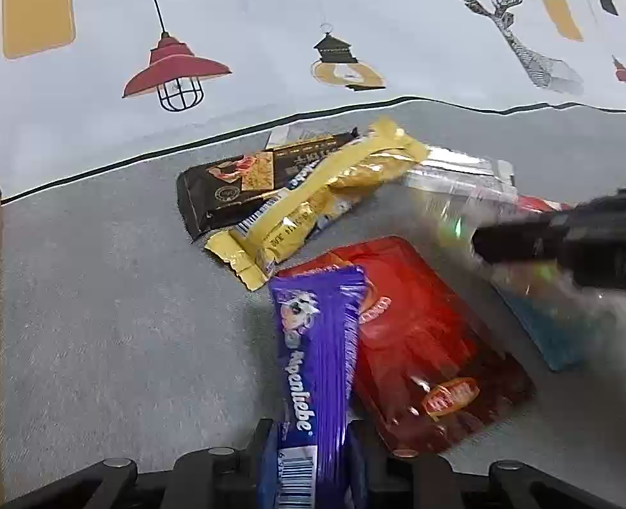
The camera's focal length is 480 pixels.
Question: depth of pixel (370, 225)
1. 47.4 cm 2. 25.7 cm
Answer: 2

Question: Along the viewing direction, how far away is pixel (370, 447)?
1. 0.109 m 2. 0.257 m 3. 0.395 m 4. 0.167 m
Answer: 1

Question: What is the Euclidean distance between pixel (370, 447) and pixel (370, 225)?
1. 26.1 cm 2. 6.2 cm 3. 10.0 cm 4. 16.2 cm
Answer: 4

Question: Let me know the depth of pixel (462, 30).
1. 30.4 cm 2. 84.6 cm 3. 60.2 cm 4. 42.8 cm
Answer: 4

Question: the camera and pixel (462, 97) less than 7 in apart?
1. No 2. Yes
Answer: 1

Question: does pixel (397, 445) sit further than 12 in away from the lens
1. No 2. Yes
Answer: 1

